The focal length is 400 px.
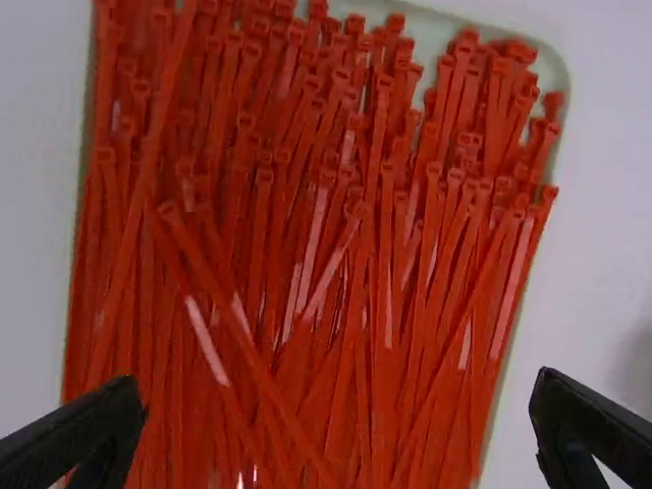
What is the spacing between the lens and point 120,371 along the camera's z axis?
214mm

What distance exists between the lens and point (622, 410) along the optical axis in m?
0.07

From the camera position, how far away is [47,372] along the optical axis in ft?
0.70

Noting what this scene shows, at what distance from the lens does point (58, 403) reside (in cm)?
21.5

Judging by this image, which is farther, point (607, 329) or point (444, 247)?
point (607, 329)

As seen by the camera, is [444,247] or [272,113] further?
[444,247]

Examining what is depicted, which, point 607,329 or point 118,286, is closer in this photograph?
point 118,286

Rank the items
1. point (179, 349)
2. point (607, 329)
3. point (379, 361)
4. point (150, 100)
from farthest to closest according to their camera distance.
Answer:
point (607, 329)
point (379, 361)
point (179, 349)
point (150, 100)

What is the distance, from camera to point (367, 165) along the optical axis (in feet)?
0.72

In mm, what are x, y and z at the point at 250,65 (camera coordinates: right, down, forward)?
(-43, -93, 201)

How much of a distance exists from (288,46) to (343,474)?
0.25 meters

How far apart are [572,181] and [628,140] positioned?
0.05 m

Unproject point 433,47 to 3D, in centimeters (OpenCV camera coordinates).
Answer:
(5.6, -11.4, 22.5)

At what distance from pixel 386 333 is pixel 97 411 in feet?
0.59

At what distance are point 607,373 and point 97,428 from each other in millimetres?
328

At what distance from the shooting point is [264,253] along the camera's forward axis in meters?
0.22

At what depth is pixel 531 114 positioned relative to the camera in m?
0.24

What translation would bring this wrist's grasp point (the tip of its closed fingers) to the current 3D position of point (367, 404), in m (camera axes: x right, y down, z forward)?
(0.020, 0.062, 0.150)

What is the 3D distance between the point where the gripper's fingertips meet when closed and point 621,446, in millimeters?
56

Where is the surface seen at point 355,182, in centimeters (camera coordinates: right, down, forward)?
(1.1, -3.6, 22.1)

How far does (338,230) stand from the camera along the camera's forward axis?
0.732ft

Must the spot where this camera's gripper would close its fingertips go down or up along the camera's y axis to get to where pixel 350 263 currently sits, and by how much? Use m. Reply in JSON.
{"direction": "up", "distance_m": 0.026}

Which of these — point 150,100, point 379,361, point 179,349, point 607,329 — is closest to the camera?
point 150,100

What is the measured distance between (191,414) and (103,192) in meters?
0.13

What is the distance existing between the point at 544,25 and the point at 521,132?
0.07 metres

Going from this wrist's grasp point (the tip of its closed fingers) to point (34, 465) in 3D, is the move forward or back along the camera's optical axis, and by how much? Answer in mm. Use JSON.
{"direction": "back", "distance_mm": 33}

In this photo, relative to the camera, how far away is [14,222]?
201 mm
